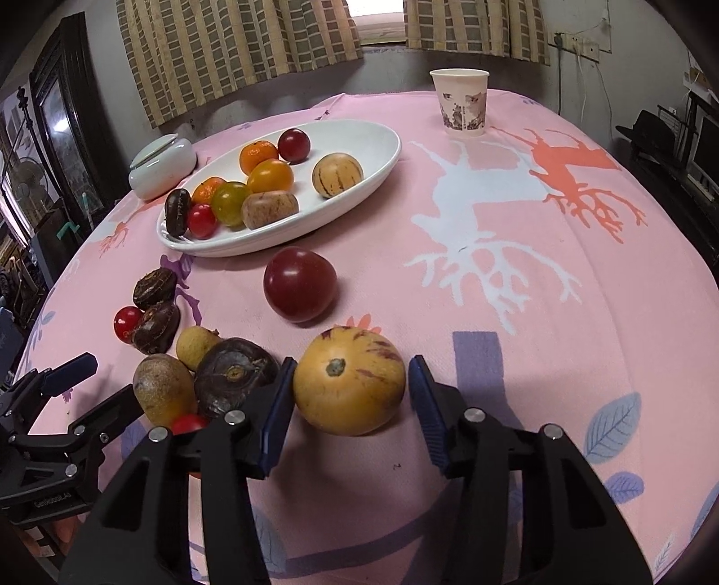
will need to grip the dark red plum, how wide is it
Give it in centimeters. 4.0 cm
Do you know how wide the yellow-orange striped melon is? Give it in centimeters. 4.4 cm
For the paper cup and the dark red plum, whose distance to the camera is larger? the paper cup
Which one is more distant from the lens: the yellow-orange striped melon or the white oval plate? the white oval plate
